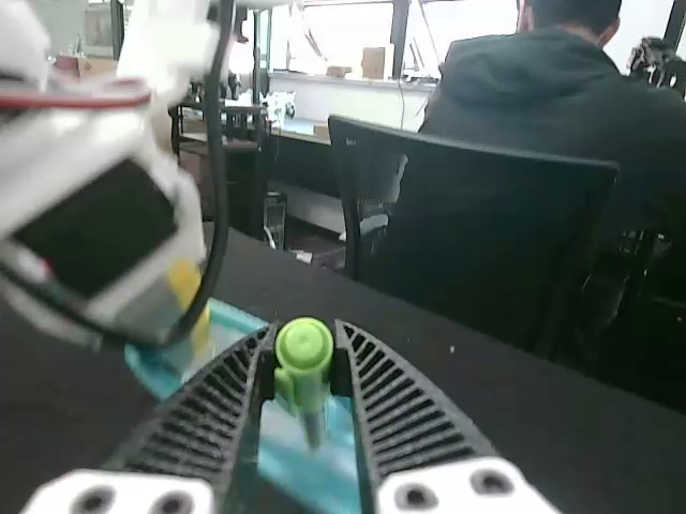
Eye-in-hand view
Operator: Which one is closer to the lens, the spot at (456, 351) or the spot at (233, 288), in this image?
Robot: the spot at (456, 351)
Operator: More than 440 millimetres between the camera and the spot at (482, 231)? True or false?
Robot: true
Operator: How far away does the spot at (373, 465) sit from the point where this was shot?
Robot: around 84 millimetres
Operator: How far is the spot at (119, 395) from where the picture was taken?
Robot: around 350 millimetres
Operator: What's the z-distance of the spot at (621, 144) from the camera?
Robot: around 660 millimetres
